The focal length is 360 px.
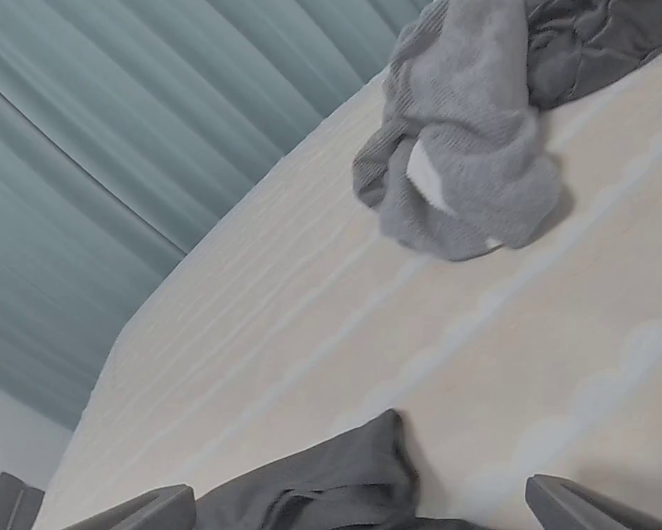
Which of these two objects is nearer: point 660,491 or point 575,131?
point 660,491

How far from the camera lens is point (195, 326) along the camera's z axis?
552 mm

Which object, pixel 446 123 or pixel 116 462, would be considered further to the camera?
pixel 116 462

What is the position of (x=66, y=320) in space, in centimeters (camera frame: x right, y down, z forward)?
(-132.4, 24.4, 158.0)

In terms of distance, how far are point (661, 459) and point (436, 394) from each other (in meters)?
0.103

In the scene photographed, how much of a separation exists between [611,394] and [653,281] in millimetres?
56

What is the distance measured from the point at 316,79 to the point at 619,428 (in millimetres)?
1376

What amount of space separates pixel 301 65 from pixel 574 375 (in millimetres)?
1354

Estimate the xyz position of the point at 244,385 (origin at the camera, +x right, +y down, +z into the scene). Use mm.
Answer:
(-78, 106, 310)

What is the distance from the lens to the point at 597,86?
236 mm

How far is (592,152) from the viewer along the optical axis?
0.200 metres

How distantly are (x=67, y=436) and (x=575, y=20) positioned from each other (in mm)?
2895

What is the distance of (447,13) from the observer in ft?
0.731

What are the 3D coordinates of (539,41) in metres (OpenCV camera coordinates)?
(0.167, -0.188, 0.250)

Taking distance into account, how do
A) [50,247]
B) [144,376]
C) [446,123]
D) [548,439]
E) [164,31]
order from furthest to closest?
[50,247] > [164,31] > [144,376] > [446,123] > [548,439]

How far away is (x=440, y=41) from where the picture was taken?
0.225 metres

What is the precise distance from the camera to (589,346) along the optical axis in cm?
12.8

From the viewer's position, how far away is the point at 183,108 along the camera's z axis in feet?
4.091

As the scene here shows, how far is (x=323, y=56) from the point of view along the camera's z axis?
122.3cm

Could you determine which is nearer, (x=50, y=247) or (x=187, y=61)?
(x=187, y=61)

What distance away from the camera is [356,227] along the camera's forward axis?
1.198ft

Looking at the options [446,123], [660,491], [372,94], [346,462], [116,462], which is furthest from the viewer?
[372,94]

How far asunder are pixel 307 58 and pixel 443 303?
1.275m
